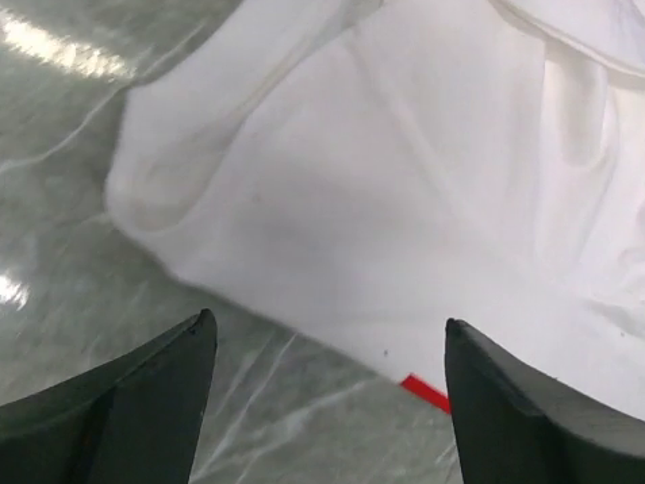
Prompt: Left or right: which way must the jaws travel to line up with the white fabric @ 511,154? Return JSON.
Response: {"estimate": "right"}

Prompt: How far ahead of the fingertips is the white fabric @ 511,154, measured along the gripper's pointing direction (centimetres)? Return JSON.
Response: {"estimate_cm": 14.1}

